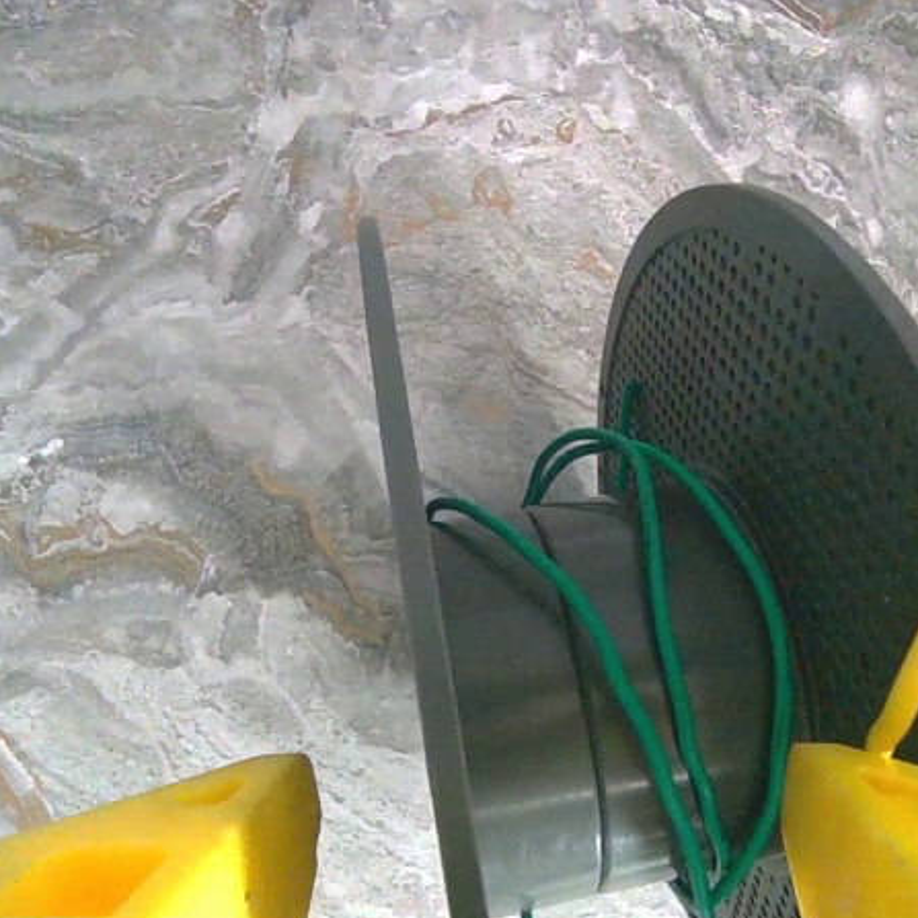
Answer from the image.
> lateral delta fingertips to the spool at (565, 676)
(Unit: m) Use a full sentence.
The side offset from the fingertips to the spool at (565, 676) works out to 0.004 m to the right.
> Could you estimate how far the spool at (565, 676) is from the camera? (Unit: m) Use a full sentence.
The distance from the camera to the spool at (565, 676) is 0.138 m.
